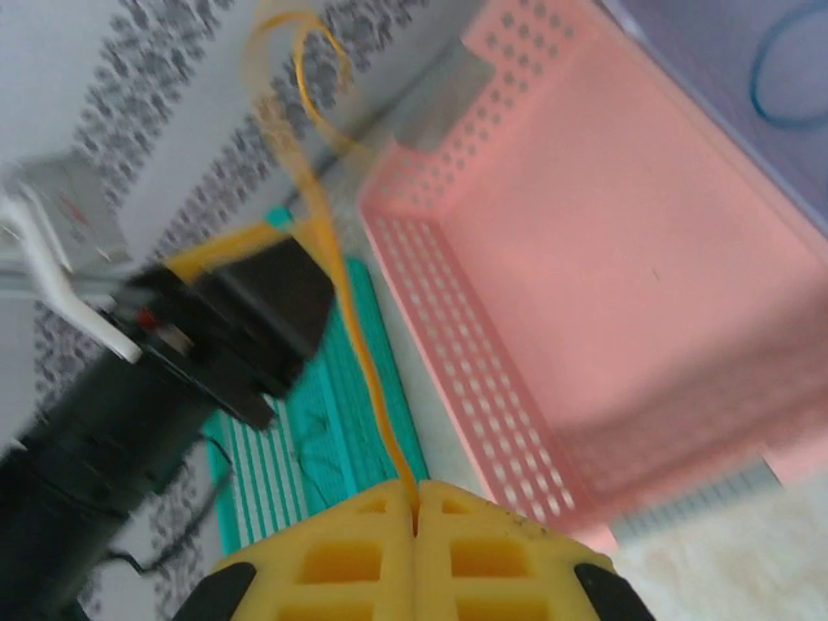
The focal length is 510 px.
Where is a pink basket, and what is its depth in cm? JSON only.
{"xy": [611, 290], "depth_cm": 33.2}
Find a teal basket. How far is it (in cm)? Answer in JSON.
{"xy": [320, 456], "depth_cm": 57.7}
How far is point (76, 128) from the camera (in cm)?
48.4
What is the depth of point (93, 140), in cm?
50.4
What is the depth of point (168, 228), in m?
0.696
